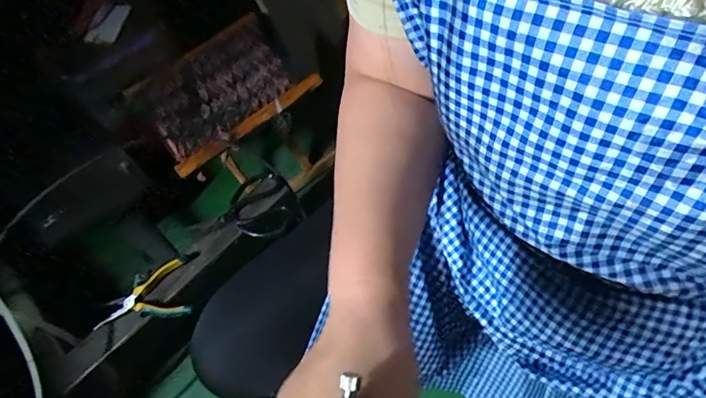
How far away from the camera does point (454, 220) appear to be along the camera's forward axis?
1.465 ft

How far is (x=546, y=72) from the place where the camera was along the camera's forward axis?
200 mm

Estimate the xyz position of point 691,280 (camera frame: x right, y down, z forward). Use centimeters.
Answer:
(21.1, 5.1, 27.2)

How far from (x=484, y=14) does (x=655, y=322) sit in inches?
12.16

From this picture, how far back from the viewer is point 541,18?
19.2cm

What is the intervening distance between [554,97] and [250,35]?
0.845 metres

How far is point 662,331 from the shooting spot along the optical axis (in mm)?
360

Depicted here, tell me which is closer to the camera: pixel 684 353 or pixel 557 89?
pixel 557 89

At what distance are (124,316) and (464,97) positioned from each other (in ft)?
2.529

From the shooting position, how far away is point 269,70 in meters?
0.881

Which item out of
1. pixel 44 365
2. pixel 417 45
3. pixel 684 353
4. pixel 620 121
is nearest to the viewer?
pixel 620 121

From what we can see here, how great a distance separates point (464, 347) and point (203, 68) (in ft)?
2.387

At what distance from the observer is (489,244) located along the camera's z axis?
423mm

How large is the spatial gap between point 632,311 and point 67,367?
0.840 m

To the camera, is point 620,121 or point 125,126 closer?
point 620,121

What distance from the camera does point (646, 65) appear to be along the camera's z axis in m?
0.177

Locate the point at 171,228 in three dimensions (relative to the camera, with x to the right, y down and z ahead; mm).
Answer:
(-466, 76, 1117)

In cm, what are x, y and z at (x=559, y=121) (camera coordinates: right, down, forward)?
(10.0, -3.7, 21.1)

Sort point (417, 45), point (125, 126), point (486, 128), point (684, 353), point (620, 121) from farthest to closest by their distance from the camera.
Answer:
point (125, 126) → point (684, 353) → point (417, 45) → point (486, 128) → point (620, 121)

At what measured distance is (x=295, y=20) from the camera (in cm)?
102.4

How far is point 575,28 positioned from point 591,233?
128 millimetres

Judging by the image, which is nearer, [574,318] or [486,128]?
[486,128]

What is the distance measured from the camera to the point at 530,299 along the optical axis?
0.405 m
